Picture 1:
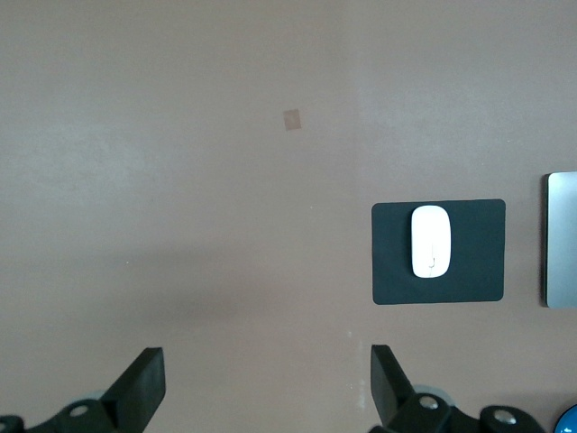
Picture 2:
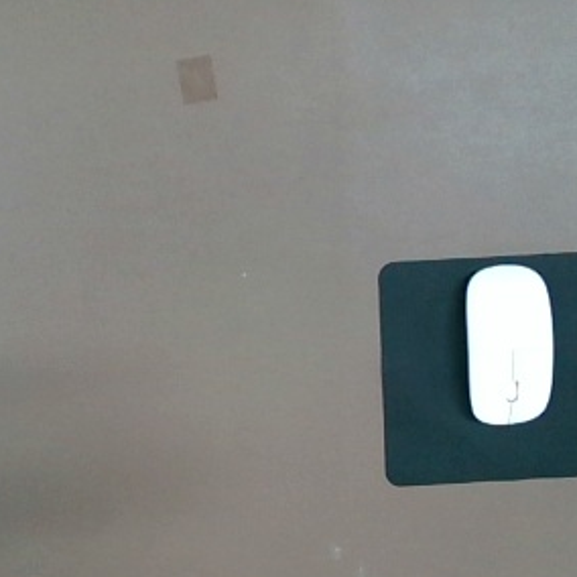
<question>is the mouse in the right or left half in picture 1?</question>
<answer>Right</answer>
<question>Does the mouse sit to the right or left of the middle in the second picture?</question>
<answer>Right</answer>
